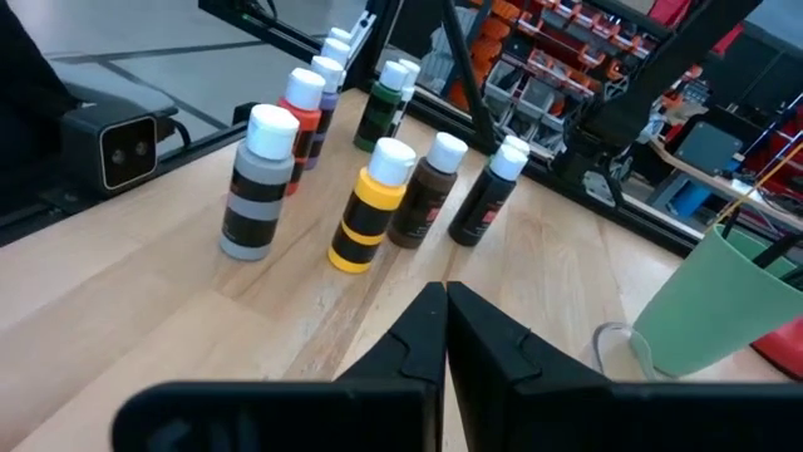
Query: Which side, right or left, should the arm veer to deliberately nudge the green cup?
A: left
B: right
Result: B
Query: Which of the green bottle seen at (385, 92) or the white cap seen at (271, 132) would a ball rolled straight from the camera at constant speed hit first, if aimed at each in turn?
A: the green bottle
B: the white cap
Result: B
Query: Moving a pointer leftward across the image, is the green cup reached after the white cap seen at (271, 132)?
A: no
B: yes
Result: A
Query: If the robot turned its wrist camera as little as possible so that the white cap seen at (271, 132) ended up dead centre, would it turn right or left?
A: right
B: left
Result: B
Query: Would the camera flash's light be weaker by the time it reached the white cap seen at (271, 132) than at the green bottle seen at (385, 92)?
A: yes
B: no
Result: B
